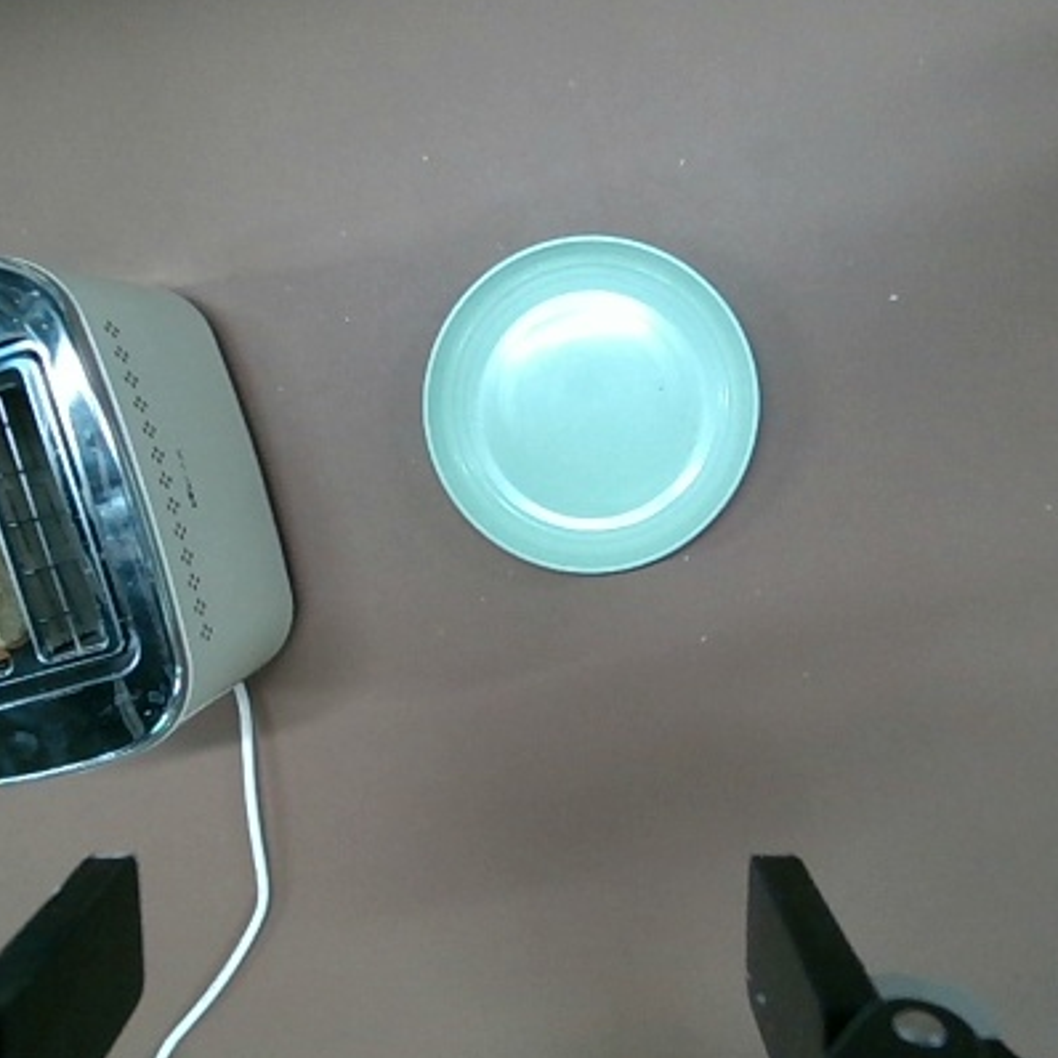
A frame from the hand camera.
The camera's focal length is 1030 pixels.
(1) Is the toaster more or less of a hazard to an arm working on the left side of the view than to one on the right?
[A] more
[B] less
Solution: A
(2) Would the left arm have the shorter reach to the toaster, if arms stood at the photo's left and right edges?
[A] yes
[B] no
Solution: A
